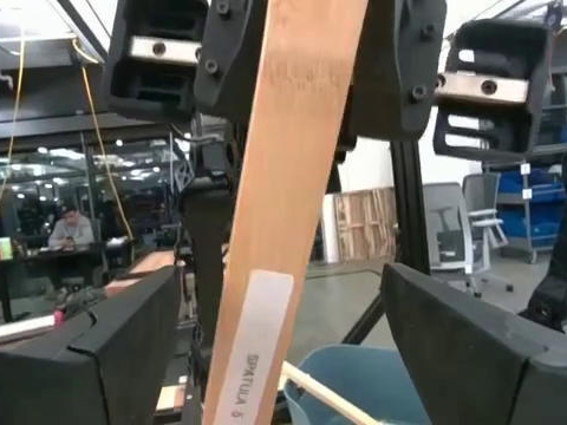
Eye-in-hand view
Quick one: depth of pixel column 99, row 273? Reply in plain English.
It's roughly 4.04m from the lens.
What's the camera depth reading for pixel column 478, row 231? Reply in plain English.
That's 3.13m.
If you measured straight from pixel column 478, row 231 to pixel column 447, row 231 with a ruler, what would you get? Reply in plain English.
Best guess: 0.30m.
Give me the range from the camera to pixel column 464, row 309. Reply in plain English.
That's 0.08m.
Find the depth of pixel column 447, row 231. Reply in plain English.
Roughly 3.04m from the viewpoint.
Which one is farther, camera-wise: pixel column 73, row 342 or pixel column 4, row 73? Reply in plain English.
The farther one is pixel column 4, row 73.
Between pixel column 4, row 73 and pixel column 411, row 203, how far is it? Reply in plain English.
It comes to 5.13m.
